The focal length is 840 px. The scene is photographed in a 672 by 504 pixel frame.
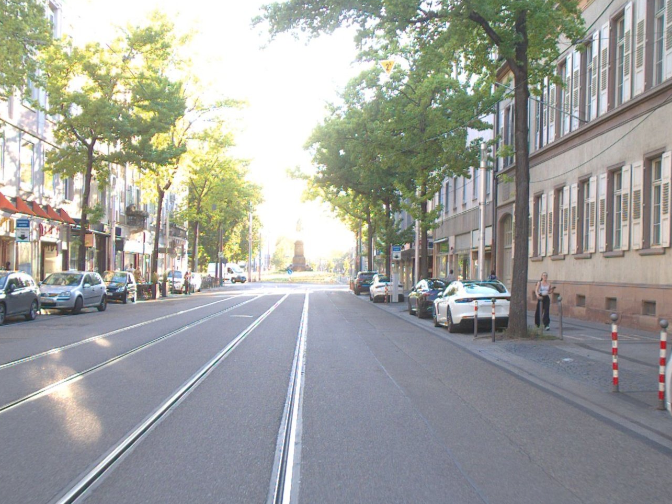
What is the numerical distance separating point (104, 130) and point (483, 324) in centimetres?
1845

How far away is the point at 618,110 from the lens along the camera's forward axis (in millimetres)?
25330

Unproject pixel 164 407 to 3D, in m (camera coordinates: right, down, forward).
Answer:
(-1.87, 1.62, 9.19)

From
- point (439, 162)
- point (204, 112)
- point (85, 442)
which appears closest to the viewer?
point (85, 442)

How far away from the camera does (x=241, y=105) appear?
54.0 metres

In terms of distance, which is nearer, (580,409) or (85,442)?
(85,442)

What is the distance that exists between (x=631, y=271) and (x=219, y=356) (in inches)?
555

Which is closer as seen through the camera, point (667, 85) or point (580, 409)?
point (580, 409)

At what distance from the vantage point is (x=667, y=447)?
26.3 ft

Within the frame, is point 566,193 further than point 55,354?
Yes

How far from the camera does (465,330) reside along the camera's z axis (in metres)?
23.7

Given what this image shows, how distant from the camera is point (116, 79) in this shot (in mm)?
35513

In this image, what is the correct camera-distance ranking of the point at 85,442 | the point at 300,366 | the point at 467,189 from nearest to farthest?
the point at 85,442 < the point at 300,366 < the point at 467,189

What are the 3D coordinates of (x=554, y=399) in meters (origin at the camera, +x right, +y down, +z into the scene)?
(2.81, 1.82, 10.86)

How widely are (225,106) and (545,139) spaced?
26.2 metres

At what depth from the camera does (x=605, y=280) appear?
26.5 metres

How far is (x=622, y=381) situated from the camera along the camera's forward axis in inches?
497

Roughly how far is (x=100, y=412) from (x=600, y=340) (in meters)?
13.3

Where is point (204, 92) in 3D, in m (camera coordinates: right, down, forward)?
(-8.12, -9.35, 52.25)

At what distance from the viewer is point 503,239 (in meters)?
41.5

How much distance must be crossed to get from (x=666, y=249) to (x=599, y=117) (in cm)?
632

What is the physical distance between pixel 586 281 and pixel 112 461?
2361 cm

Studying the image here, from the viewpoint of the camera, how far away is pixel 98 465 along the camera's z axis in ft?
21.7
